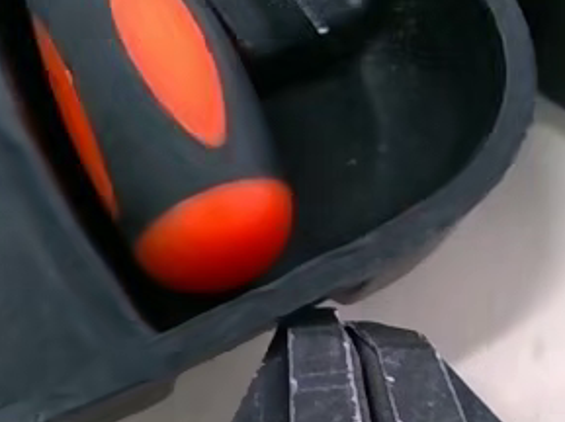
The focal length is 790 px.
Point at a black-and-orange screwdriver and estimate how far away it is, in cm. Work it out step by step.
Location: (163, 114)
Edge pixels: (56, 91), (216, 18)
Span in pixels = sqrt((216 - 56)^2 + (91 - 18)^2) = 176 px
Actual span: about 2.5 cm
Depth = focal length * actual span / span in pixels = 790 * 2.5 / 176 = 11.2 cm
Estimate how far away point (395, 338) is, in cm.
9.3
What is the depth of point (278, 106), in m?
0.13
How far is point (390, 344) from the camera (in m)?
0.09
